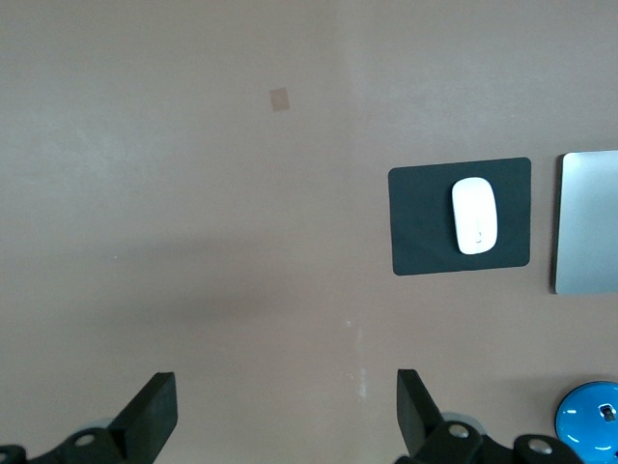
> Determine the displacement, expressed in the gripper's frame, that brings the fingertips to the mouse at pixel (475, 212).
right: 24.2 cm, up: 6.4 cm, forward: 37.2 cm
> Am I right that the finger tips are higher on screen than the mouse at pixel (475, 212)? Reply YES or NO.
NO
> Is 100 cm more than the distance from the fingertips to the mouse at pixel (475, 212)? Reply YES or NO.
YES
